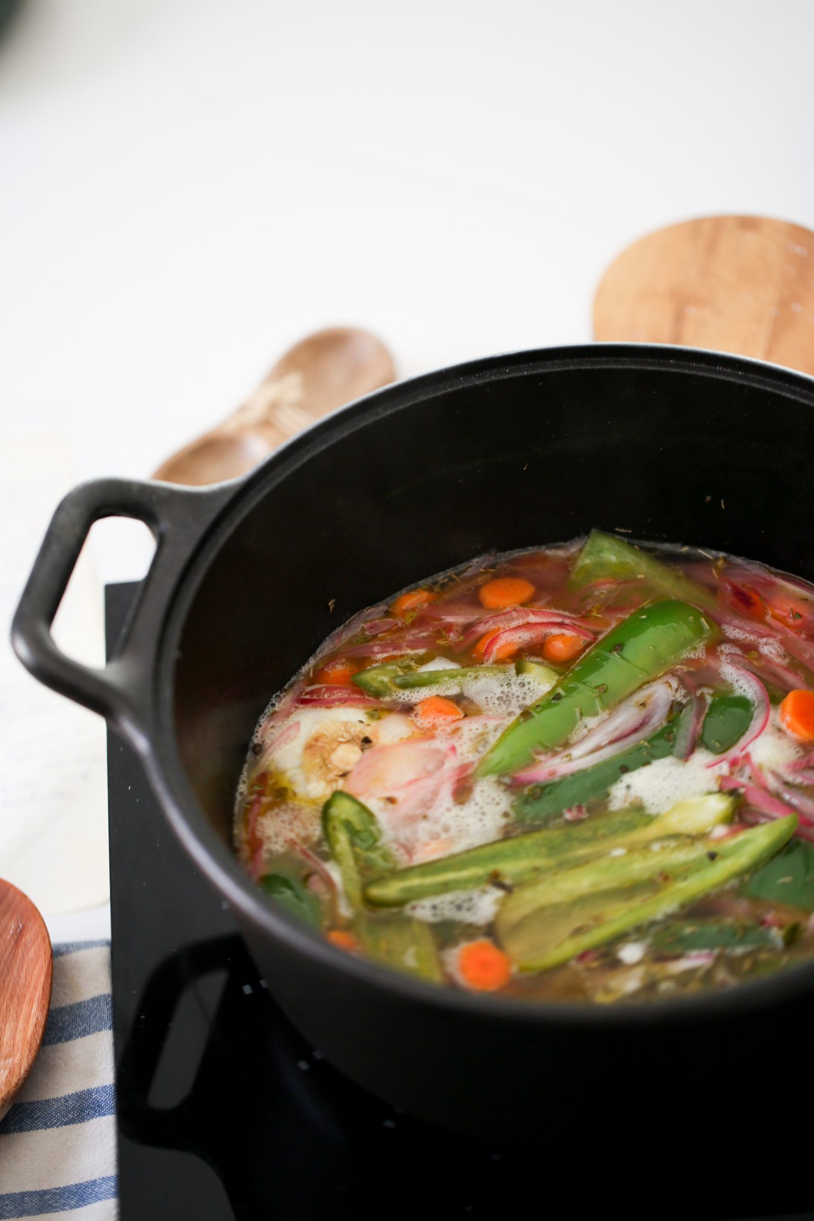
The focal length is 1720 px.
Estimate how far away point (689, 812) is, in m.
0.52
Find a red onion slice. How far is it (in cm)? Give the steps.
Position in the image: (607, 735)
Opposite edges: (513, 783), (671, 695)
Size in the image = √((671 - 513)² + (783 - 695)²) = 181 px
Physical size ≈ 5.9 cm
Depth = focal length × physical size / size in the image = 1720 × 5.9 / 181 = 56.1 cm
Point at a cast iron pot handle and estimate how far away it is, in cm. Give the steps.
Position in the image: (150, 603)
Opposite edges: (70, 698), (152, 483)
Size in the image = √((152 - 70)² + (698 - 483)²) = 230 px
Physical size ≈ 6.3 cm
Depth = focal length × physical size / size in the image = 1720 × 6.3 / 230 = 47.1 cm
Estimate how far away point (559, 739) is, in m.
0.56
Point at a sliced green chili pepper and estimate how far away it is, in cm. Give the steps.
Position in the image: (548, 849)
Opposite edges: (365, 896), (735, 801)
Size in the image = √((735 - 365)² + (896 - 801)²) = 382 px
Physical size ≈ 11.5 cm
Depth = focal length × physical size / size in the image = 1720 × 11.5 / 382 = 51.8 cm
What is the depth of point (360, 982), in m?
0.41
